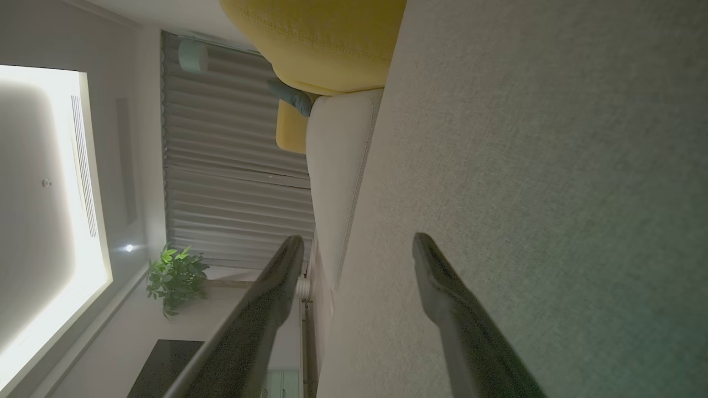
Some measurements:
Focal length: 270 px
**What depth would a depth sensor at the camera report for the spot at pixel x=224, y=296?**
140.6 inches

**Give me the depth of the spot at pixel x=291, y=254.**
3.7 inches

**Looking at this photo, what's the depth of the spot at pixel x=493, y=45?**
6.3 inches

**Need the closer of the spot at pixel x=256, y=321 and the spot at pixel x=88, y=180 to the camera.**
the spot at pixel x=256, y=321

**What's the distance from my viewpoint to the spot at pixel x=295, y=252?**
3.8 inches

**Checking: how far is the spot at pixel x=74, y=261 from my camera right now?**
92.8 inches

